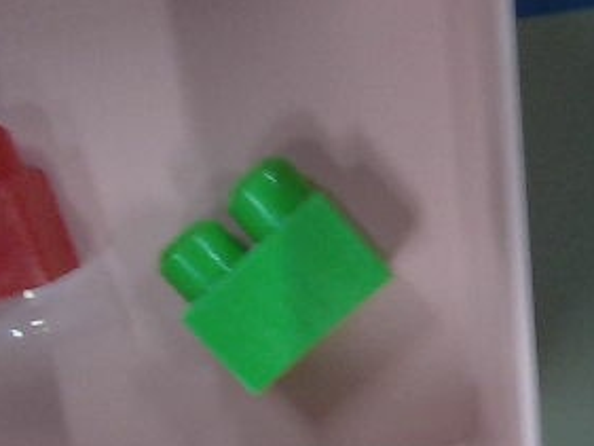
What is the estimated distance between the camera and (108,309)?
367mm

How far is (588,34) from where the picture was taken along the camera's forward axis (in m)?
0.342

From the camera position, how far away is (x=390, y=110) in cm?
34.9

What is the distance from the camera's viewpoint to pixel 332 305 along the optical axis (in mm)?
324

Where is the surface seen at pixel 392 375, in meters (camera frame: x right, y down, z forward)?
(0.035, 0.056, 0.360)

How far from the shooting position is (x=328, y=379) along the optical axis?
0.362 m

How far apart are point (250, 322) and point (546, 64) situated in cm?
13.6

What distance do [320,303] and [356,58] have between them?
8.7cm

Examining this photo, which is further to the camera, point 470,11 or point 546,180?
point 546,180

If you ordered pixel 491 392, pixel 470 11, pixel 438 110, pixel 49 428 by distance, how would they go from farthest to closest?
pixel 49 428
pixel 438 110
pixel 491 392
pixel 470 11

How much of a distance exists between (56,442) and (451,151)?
7.23 inches

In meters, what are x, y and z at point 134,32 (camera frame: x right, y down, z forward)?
(-0.056, -0.065, 0.354)

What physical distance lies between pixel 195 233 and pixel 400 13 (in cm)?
10.3

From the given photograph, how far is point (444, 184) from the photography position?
0.350 m

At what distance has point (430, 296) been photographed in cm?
35.5

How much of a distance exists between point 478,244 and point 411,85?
0.065m

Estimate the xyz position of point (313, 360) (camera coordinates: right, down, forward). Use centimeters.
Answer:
(0.6, 5.1, 36.2)

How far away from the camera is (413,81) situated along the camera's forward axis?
1.140ft

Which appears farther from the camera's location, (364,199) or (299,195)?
(364,199)

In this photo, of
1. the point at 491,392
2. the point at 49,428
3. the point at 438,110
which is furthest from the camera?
the point at 49,428

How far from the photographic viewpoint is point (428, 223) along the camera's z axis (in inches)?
13.88

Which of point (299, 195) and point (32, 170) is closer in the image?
point (299, 195)

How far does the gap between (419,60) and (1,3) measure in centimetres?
14.5
